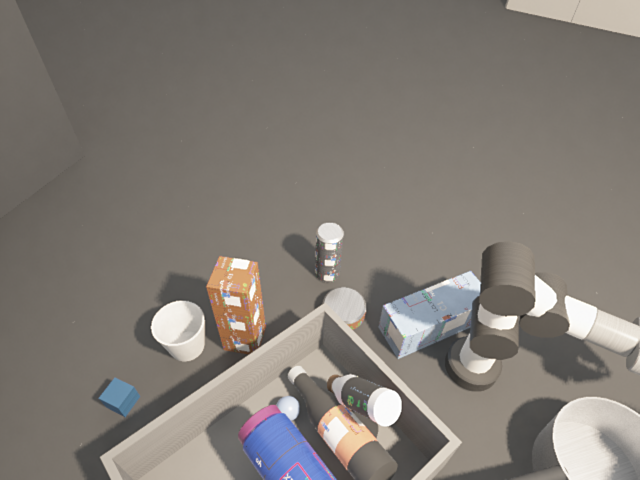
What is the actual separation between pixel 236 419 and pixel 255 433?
0.156m

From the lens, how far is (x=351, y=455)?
0.669m

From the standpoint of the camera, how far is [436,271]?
3.329 ft

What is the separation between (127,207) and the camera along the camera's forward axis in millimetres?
1123

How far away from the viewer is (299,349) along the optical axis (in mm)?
834

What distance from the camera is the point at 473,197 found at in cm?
116.9

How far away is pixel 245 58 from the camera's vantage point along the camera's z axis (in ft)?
5.243

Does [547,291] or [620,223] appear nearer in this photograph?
[547,291]

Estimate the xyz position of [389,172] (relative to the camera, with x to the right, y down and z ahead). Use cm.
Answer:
(18.1, -17.5, 122.5)

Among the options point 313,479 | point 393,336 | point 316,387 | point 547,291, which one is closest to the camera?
point 313,479

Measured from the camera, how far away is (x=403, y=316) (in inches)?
33.36

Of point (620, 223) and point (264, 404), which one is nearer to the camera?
point (264, 404)

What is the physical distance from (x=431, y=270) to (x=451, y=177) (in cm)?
31.9

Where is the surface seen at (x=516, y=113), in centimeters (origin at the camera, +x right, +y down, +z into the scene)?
(58.9, -37.9, 141.4)

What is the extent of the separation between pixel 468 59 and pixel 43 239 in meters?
1.409

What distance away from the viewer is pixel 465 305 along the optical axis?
2.839 feet

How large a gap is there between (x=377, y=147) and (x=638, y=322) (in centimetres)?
75.4

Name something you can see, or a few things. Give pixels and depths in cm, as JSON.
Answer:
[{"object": "bottle", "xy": [343, 431], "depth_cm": 69.3}, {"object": "can", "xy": [328, 252], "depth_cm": 91.1}]
